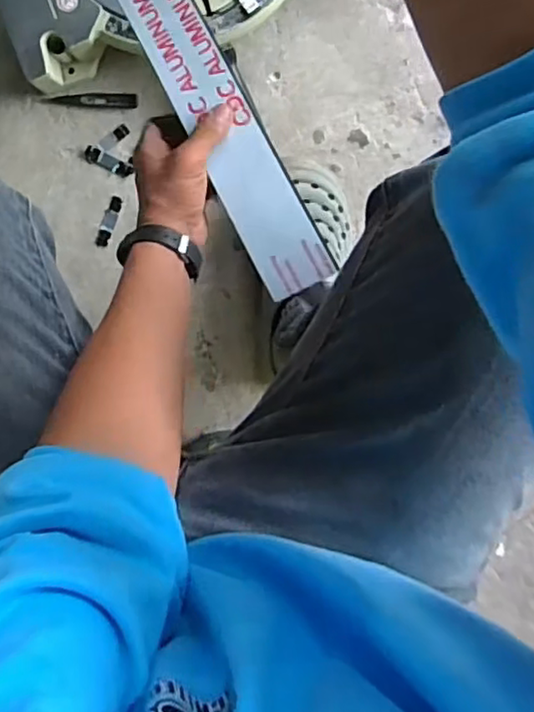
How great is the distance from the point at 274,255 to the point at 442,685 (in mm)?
340

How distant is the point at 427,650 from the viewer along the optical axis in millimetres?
291

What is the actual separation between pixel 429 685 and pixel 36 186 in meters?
0.69

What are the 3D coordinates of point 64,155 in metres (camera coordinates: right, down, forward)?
(-0.259, -0.255, 0.748)

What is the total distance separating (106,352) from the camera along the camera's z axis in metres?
0.44

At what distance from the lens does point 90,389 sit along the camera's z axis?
0.42 m

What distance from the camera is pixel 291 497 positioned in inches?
16.83

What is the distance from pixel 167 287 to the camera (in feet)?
1.58

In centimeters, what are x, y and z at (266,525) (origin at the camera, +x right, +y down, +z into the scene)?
(-0.4, 9.7, 44.3)

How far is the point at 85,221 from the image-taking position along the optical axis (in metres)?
0.78

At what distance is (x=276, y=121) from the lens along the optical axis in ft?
2.45

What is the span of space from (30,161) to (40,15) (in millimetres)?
189

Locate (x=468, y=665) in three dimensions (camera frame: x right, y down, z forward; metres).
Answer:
(0.070, 0.104, 0.278)

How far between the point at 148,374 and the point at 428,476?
0.18 metres

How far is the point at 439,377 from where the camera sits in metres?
0.36

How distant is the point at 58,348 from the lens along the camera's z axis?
46.0 centimetres
